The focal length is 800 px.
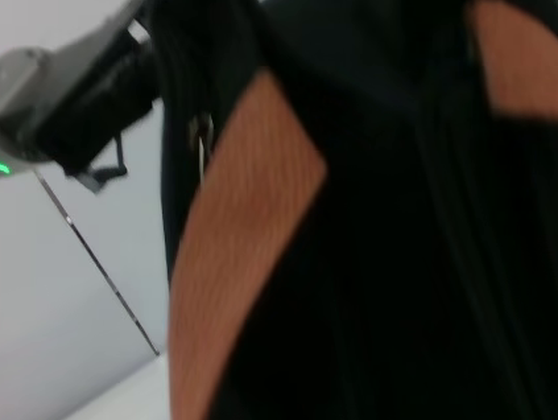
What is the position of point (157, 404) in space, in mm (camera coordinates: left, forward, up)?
(110, 738, -177)

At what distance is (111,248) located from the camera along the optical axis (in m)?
0.82

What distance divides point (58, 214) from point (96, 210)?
36mm

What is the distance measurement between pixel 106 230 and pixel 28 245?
73mm

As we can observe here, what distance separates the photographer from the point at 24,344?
80.1 cm

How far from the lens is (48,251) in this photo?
79.7 cm

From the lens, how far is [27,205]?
0.79m

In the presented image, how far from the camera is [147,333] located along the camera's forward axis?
843 mm

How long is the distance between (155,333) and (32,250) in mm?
150

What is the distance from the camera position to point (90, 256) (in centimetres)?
81.1

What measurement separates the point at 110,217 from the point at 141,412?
0.20m

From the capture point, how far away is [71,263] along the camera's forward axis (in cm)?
80.6

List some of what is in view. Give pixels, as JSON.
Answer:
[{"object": "zipper", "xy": [476, 255]}]

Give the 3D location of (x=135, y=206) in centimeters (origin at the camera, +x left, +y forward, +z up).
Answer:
(14.5, 82.3, 0.3)

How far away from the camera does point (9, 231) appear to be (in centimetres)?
78.3
